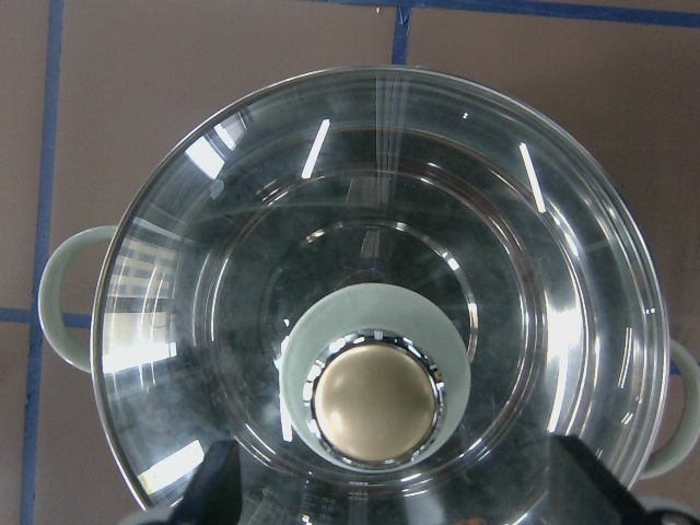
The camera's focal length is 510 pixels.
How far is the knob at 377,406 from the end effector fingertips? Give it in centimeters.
About 2.1 centimeters.
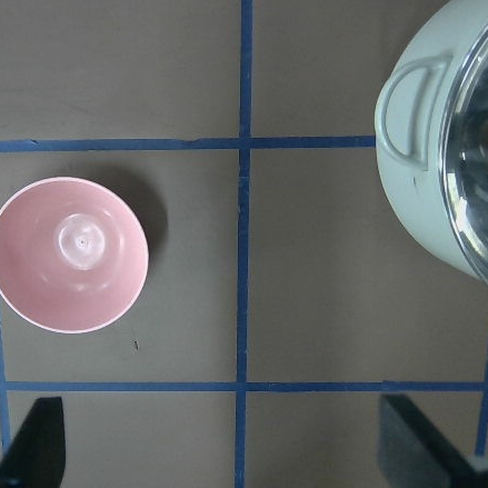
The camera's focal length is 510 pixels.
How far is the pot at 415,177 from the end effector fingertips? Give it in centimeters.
About 28.7 centimeters.
